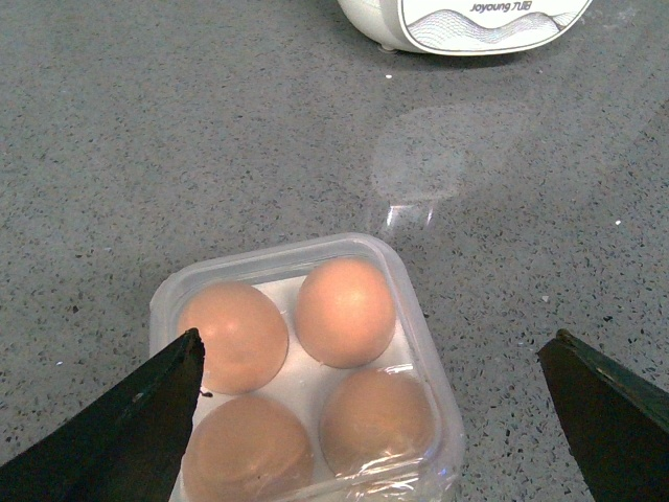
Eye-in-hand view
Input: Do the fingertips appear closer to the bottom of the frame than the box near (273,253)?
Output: yes
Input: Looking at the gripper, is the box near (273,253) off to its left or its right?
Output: left
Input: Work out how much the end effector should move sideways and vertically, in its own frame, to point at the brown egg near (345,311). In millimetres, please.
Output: 5 mm left; 23 mm down
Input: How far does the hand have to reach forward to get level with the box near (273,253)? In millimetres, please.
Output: 57 mm
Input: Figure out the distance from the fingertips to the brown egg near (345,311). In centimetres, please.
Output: 5 cm
